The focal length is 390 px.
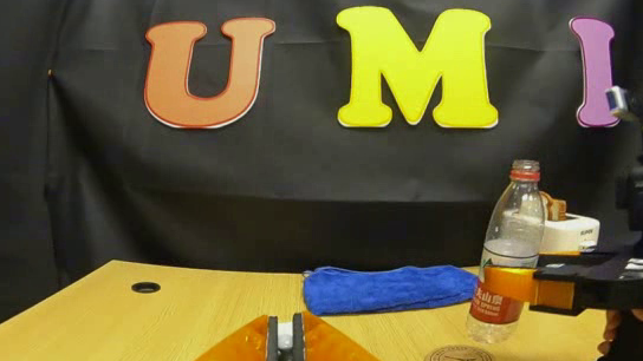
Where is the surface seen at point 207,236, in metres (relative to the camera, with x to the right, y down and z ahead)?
(-0.222, 0.128, 0.702)

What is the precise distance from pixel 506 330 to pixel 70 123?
0.90m

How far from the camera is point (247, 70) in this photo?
2.362ft

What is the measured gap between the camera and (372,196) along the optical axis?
69.2 cm

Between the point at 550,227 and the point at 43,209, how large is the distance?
3.194 ft

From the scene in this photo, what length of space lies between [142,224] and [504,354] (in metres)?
0.70

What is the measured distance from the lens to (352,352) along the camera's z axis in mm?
124

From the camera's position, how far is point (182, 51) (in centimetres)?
72.7

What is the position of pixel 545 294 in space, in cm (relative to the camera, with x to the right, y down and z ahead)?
(19.0, 11.1, 26.0)

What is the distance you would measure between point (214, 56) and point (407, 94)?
0.41 m

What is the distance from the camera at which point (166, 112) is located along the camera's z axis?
70.2cm

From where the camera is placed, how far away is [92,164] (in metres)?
0.71

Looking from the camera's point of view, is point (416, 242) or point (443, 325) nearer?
point (443, 325)

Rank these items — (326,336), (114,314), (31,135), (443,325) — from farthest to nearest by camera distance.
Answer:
(31,135), (443,325), (114,314), (326,336)

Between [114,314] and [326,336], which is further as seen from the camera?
[114,314]

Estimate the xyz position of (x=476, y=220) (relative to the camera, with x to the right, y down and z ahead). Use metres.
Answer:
(0.311, 0.093, 0.699)

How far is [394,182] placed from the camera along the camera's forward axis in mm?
694

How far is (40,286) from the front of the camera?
1.995 ft

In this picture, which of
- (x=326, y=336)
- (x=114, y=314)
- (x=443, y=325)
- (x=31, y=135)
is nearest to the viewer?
(x=326, y=336)

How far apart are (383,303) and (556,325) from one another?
27.9 cm

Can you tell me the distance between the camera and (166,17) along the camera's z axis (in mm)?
742

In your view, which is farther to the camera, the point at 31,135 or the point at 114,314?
the point at 31,135

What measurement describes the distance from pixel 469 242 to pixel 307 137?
40.3cm
